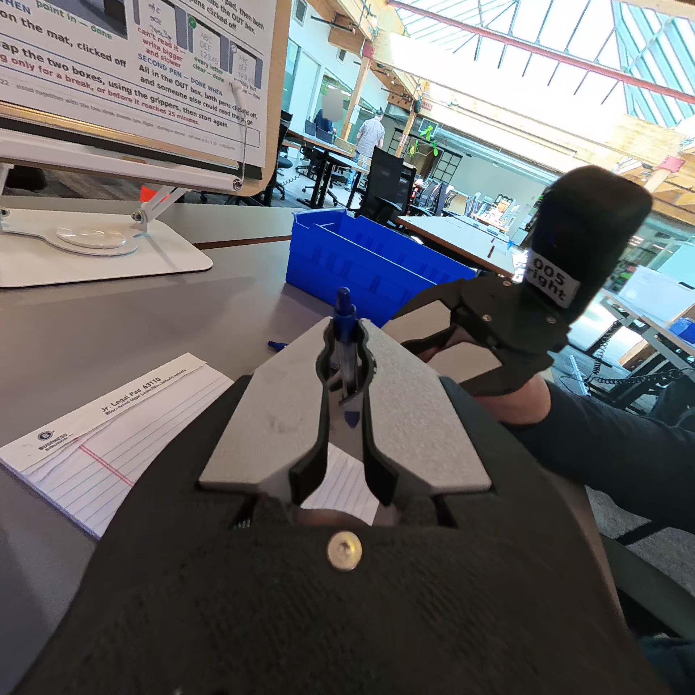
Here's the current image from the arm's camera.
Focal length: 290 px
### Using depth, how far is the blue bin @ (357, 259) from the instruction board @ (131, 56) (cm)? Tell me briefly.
Roughly 26.7 centimeters.

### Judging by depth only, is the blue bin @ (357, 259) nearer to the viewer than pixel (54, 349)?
No.

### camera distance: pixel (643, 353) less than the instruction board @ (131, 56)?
No.

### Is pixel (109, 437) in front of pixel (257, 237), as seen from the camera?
Yes.

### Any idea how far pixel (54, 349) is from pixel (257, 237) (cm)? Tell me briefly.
roughly 40.5 centimeters

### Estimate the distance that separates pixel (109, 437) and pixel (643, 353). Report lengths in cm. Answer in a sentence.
It's about 491.3 centimeters.

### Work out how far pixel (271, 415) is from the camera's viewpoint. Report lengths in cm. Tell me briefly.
8.1 centimeters.

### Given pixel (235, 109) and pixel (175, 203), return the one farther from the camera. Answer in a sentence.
Pixel (175, 203) is the farther one.

